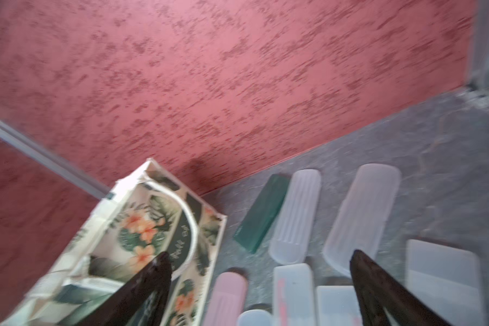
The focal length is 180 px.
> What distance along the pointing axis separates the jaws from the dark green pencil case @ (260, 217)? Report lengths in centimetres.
About 28.5 cm.
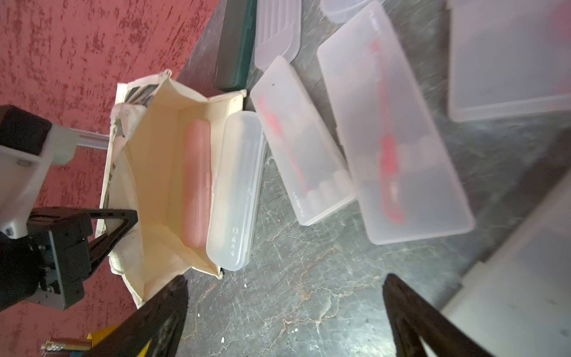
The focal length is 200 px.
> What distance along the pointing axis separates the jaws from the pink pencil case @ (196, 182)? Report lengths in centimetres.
About 25.7 cm.
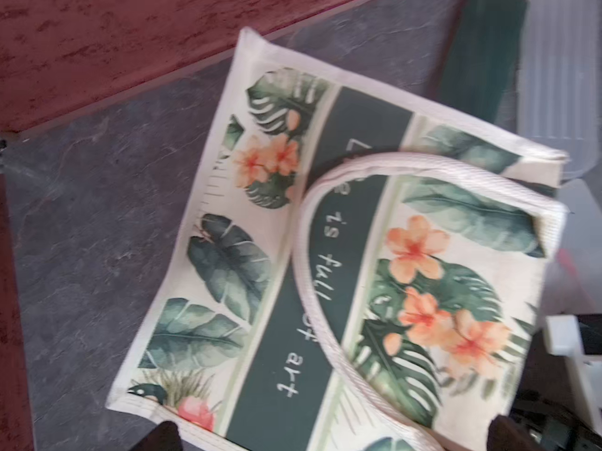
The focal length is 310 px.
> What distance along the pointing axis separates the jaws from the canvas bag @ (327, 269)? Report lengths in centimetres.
About 13.9 cm.
